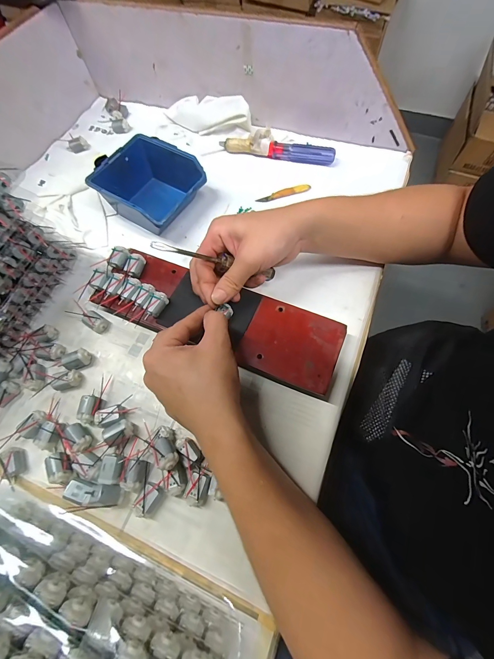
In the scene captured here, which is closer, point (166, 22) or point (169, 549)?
point (169, 549)

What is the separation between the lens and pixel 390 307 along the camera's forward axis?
4.040 feet

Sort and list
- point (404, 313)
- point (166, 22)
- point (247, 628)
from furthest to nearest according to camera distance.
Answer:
point (404, 313) > point (166, 22) > point (247, 628)

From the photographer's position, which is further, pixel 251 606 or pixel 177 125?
pixel 177 125

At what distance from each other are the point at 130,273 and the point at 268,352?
0.624ft

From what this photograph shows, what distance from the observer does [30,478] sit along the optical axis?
11.41 inches

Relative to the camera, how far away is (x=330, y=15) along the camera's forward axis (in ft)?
3.318

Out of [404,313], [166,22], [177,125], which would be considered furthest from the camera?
[404,313]

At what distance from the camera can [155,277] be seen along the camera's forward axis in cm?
35.1

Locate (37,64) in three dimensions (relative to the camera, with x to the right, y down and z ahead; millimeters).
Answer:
(-339, -428, 461)

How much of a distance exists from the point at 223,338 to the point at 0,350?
0.285m

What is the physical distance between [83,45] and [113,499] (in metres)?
0.683

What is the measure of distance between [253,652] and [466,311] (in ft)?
4.303

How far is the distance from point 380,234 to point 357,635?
340 millimetres

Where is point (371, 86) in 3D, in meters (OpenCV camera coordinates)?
(0.167, -0.326, 0.382)

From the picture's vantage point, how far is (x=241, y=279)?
28.9 cm

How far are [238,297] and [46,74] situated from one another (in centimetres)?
52.9

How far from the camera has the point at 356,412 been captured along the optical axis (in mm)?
388

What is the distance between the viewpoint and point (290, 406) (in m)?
0.305

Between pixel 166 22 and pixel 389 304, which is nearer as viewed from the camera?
pixel 166 22

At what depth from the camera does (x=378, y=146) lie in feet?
1.452

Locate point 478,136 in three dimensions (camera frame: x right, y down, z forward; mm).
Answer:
(939, -781, 1154)

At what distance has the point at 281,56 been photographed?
1.297ft
